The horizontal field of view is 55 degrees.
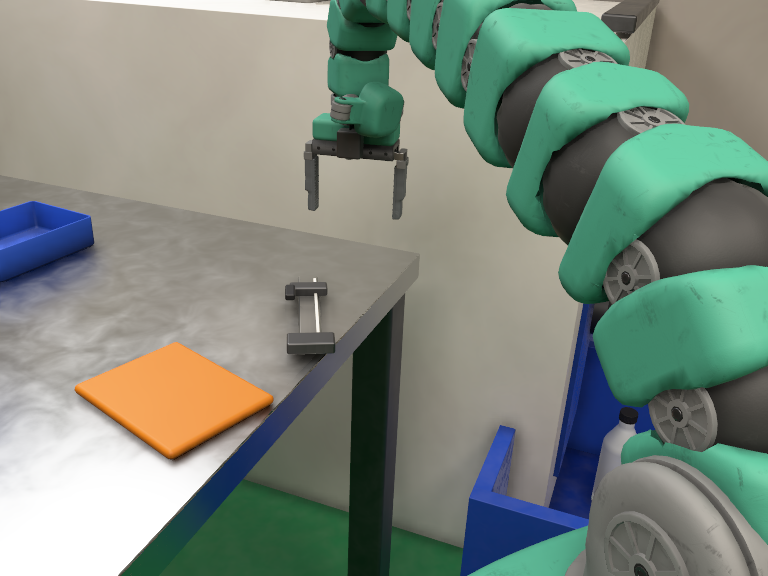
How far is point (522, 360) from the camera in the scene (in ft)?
4.944

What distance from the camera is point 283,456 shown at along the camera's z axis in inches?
73.71

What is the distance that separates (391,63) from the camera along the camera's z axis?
136.4 cm

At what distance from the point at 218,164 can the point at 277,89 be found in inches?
9.11

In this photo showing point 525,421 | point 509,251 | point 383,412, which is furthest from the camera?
point 525,421

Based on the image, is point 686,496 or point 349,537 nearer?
point 686,496

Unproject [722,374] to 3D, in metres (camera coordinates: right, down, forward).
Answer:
(0.151, 0.039, 0.326)

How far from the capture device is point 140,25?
5.022ft

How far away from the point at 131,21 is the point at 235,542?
1.203 metres

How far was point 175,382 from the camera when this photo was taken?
2.713 feet

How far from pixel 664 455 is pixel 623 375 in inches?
1.77

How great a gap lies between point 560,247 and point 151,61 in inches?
36.86

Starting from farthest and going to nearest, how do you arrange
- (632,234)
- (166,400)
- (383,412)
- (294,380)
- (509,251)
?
(509,251) > (383,412) > (294,380) > (166,400) > (632,234)

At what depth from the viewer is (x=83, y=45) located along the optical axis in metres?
1.604

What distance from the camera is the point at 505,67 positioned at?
1.530ft

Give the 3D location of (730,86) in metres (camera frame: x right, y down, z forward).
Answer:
(0.996, -0.579, 2.105)

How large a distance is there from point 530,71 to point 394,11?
0.247 metres

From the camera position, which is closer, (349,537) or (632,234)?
(632,234)

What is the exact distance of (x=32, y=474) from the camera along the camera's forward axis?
698 millimetres

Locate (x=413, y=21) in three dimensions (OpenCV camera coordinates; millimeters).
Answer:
(25, -225, 619)

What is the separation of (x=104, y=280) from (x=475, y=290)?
2.363ft

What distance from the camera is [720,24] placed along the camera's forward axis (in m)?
2.054

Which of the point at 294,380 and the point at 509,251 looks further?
the point at 509,251
